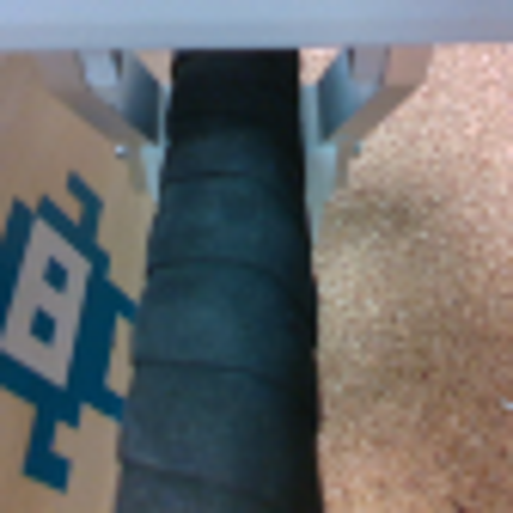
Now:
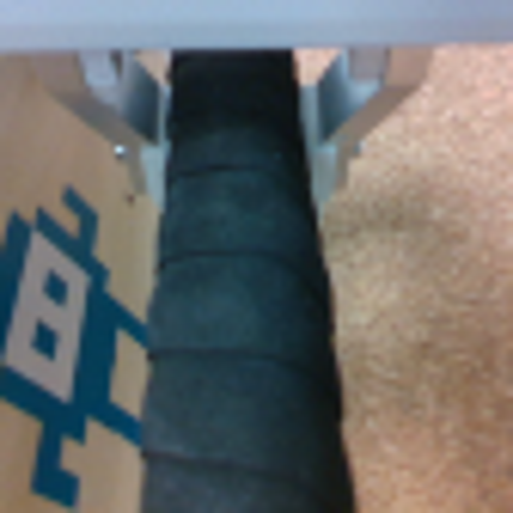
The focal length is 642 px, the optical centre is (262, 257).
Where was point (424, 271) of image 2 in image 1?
out of view
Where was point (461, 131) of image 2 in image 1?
out of view
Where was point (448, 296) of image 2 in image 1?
out of view
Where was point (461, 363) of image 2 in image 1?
out of view
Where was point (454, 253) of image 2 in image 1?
out of view
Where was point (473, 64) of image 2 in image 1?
out of view
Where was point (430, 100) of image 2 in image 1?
out of view
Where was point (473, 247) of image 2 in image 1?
out of view
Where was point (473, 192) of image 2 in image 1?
out of view
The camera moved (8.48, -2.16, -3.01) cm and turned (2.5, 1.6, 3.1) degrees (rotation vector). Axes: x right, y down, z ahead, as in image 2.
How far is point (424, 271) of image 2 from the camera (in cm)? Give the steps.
Match in image 1: out of view, so can't triangulate
Depth ≈ 26.8 cm
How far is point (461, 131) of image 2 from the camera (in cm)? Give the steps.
Match in image 1: out of view, so can't triangulate
Depth ≈ 30.2 cm
